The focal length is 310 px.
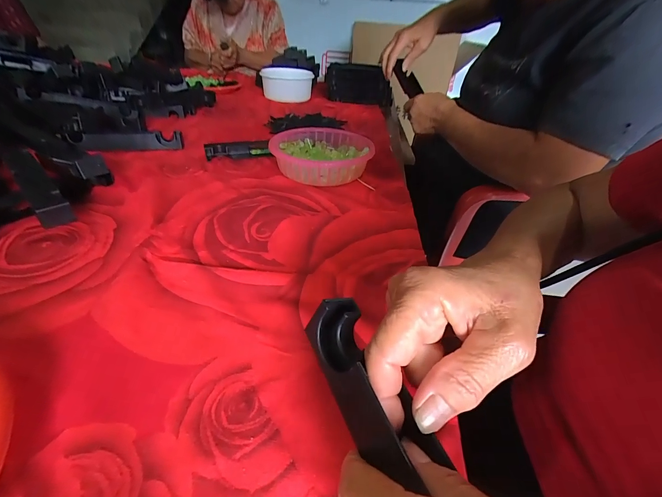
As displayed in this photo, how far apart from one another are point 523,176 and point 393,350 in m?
0.431

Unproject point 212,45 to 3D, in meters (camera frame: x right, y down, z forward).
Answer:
(-0.451, -0.772, 1.199)

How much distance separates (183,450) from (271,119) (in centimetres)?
69.4

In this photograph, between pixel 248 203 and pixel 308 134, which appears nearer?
pixel 248 203

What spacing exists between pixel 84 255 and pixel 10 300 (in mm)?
70

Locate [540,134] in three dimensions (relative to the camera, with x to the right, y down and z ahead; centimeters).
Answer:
(29.9, -16.3, 45.0)

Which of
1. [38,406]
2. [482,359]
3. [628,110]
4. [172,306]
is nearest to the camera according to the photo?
[482,359]

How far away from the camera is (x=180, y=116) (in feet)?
2.453

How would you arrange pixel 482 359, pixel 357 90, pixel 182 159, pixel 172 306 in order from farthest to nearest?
pixel 357 90 > pixel 182 159 > pixel 172 306 > pixel 482 359

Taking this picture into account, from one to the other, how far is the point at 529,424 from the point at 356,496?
0.405 feet

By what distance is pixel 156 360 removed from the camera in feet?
0.784

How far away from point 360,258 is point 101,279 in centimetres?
25.8

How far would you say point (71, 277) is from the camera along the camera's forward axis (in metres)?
0.302

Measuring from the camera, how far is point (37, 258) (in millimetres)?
320

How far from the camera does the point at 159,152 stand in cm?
55.1

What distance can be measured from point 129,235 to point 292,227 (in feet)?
0.601

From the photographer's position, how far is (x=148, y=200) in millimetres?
411

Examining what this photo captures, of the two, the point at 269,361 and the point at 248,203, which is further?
the point at 248,203

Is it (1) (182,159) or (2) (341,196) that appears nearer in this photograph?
(2) (341,196)

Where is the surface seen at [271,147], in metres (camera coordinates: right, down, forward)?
(-0.090, -0.154, 0.480)

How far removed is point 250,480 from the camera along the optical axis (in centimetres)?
18.1

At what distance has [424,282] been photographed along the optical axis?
0.162 m

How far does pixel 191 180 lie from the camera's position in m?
0.479
